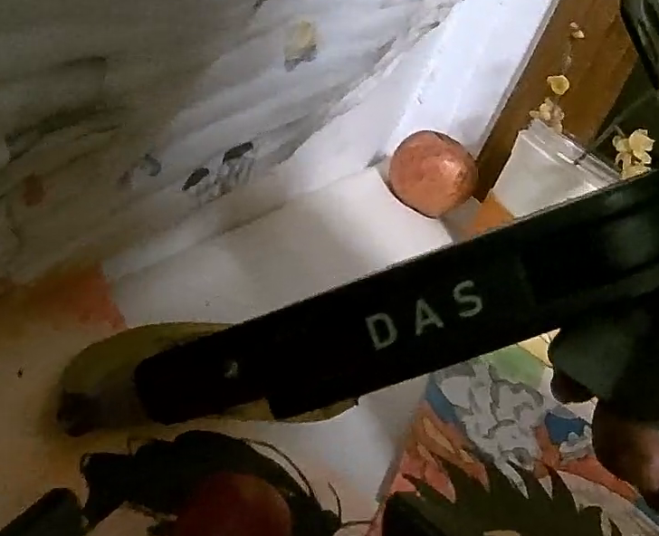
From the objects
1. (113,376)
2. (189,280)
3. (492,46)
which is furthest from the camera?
(492,46)

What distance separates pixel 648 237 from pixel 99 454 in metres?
0.149

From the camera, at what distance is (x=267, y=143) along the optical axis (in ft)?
0.790

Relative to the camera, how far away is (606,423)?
16.4 cm

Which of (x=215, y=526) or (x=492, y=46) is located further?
(x=492, y=46)

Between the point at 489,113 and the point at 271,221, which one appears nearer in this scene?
the point at 271,221

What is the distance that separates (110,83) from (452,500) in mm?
184

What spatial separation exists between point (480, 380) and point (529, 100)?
0.925 feet

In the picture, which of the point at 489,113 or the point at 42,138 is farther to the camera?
the point at 489,113

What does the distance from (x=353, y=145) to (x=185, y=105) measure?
0.265m

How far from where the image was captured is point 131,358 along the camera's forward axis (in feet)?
0.590

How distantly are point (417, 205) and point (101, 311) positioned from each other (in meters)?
0.316

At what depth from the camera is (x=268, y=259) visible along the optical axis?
316 mm

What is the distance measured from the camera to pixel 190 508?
156 millimetres

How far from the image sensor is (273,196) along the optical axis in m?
0.363

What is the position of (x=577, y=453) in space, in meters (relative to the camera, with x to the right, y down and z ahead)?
(0.121, 0.084, 0.297)

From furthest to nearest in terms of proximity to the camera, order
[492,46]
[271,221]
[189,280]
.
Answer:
[492,46] > [271,221] > [189,280]

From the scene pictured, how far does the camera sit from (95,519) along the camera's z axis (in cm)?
15.7

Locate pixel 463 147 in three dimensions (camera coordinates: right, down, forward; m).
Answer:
(0.103, -0.092, 0.499)

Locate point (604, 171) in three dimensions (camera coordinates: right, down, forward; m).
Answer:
(0.178, -0.065, 0.407)

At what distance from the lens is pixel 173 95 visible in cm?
16.1

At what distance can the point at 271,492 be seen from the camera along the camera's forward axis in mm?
165

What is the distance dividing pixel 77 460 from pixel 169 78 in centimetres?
10.4
